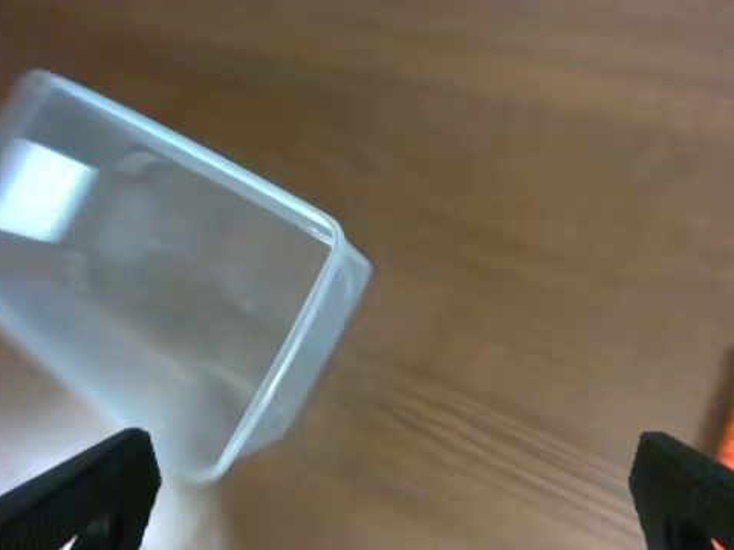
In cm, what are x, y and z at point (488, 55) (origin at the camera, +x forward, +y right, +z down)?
(38.0, 9.5, -17.1)

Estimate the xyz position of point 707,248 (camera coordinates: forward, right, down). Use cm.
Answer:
(31.6, 22.5, -1.8)

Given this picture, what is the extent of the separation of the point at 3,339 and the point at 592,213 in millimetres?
530

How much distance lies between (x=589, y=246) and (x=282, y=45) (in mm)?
310

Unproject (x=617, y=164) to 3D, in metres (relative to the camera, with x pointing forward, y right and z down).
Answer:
(0.340, 0.176, -0.078)

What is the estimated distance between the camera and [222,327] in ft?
1.354

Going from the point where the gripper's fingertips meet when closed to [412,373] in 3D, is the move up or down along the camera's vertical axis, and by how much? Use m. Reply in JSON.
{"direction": "down", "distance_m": 0.037}

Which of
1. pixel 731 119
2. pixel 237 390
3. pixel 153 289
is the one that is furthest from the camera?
pixel 153 289

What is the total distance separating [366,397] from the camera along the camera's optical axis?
36.9cm

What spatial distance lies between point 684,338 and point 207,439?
358 millimetres

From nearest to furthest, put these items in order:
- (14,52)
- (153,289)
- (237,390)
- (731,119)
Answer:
(731,119), (237,390), (153,289), (14,52)

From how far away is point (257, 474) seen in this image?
0.386 meters

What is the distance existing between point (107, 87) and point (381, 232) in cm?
32.1

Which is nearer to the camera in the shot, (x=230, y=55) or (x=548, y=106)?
(x=548, y=106)

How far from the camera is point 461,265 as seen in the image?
1.191ft

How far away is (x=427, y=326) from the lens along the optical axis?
0.364 m

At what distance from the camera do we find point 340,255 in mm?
300

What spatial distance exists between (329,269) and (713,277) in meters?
0.249

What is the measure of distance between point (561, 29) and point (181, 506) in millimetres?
475

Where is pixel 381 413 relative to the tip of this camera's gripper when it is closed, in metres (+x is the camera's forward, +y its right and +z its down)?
(0.269, 0.007, 0.067)

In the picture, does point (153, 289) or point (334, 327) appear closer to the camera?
point (334, 327)

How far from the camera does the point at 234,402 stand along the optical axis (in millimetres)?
399

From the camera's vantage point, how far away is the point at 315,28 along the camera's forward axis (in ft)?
1.411

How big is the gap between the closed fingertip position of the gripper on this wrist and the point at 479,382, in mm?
266

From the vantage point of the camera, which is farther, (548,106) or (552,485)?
(548,106)

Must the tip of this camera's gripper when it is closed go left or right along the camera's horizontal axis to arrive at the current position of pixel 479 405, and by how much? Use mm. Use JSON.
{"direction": "right", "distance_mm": 75}

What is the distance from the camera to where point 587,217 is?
1.120ft
